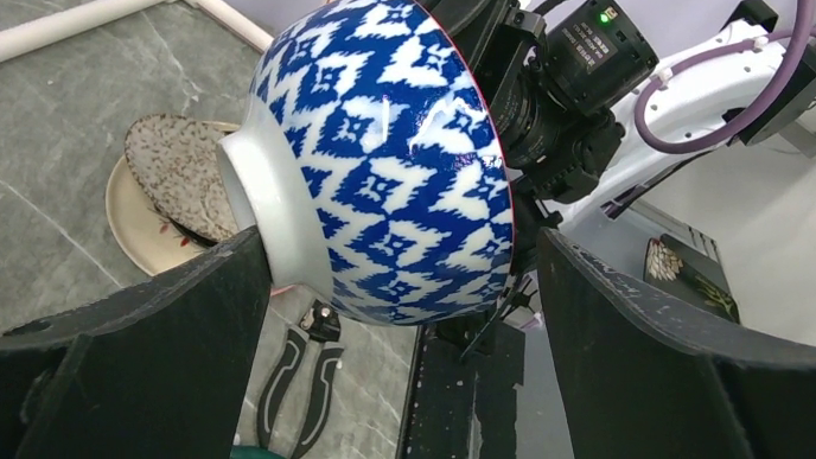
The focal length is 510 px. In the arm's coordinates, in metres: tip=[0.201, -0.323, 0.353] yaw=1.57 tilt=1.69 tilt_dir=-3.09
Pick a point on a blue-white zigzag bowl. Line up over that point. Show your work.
Blue-white zigzag bowl: pixel (364, 171)
Going straight down, the gripper lands at: (407, 237)
Error right in the image ≈ -0.022 m
Error up in the image ≈ -0.003 m
Image right, in the arm's axes = (cos(yaw), sin(yaw)) = (cos(1.57), sin(1.57)) = (0.001, 1.000)
Image up, in the arm's axes = (-sin(yaw), cos(yaw)) = (-1.000, 0.001)
Move = error right * image right + error up * image up = -0.022 * (0.001, 1.000) + (-0.003) * (-1.000, 0.001) = (0.003, -0.022) m
Goal = tip + move = (0.201, -0.323) + (0.003, -0.022) = (0.204, -0.345) m
Distance to move = sqrt(0.003^2 + (-0.022)^2) = 0.022 m
Lined up before the move (within 0.02 m)? 0.022 >= 0.02, so no
